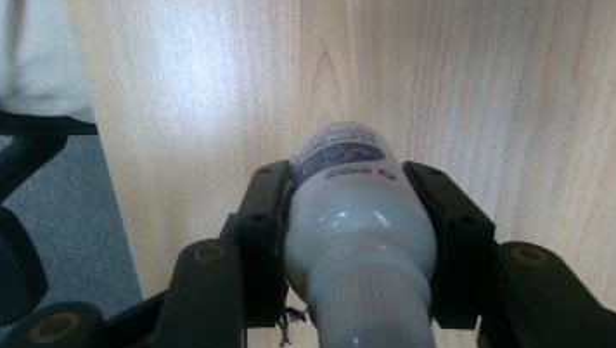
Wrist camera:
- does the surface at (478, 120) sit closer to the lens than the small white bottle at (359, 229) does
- No
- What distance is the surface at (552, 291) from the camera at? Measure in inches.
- About 2.4 inches
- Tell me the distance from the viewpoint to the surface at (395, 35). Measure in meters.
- About 0.184 meters
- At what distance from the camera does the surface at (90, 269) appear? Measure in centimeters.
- About 106.0 centimeters
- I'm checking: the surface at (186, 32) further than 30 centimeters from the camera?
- No
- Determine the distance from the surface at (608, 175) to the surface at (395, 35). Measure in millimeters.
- About 147 millimeters
